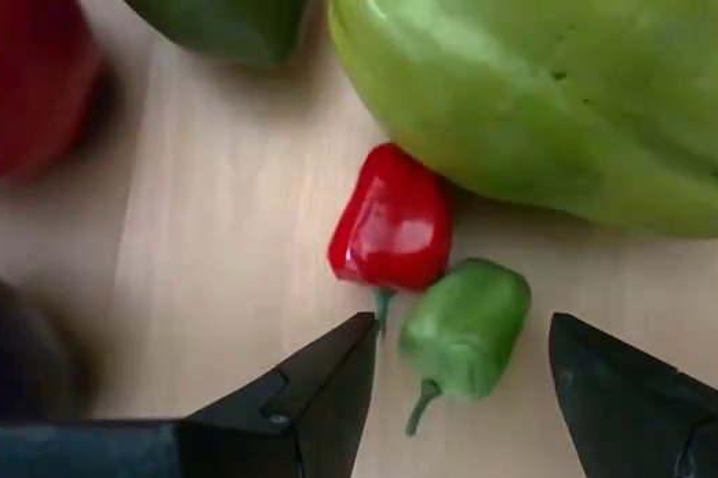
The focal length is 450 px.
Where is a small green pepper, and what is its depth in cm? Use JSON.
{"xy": [465, 324], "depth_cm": 10.3}
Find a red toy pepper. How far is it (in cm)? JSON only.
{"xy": [393, 233], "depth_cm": 10.4}
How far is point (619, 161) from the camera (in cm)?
7.6
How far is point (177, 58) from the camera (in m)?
0.13
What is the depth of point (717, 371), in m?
0.12
